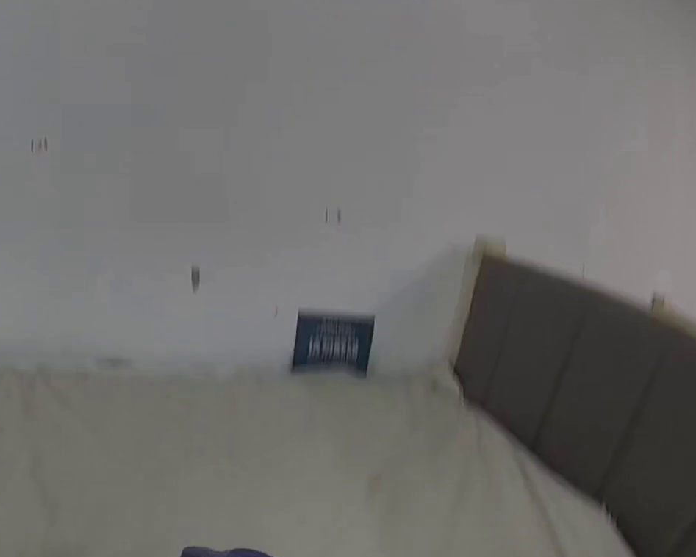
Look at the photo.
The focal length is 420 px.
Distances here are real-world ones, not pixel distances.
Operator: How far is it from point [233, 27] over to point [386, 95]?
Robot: 33.5cm
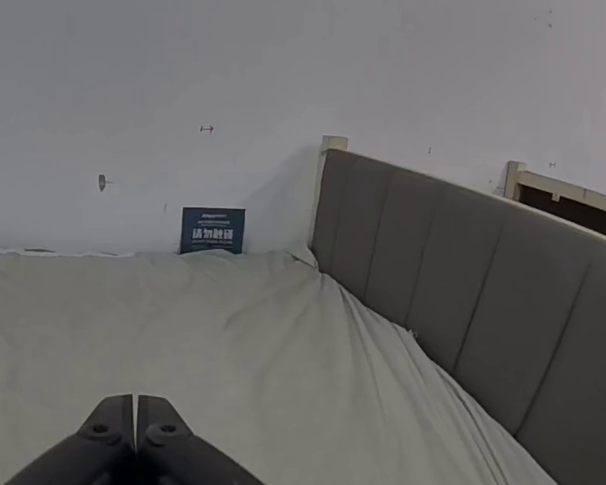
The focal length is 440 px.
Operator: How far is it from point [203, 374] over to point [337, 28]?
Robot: 100.6cm
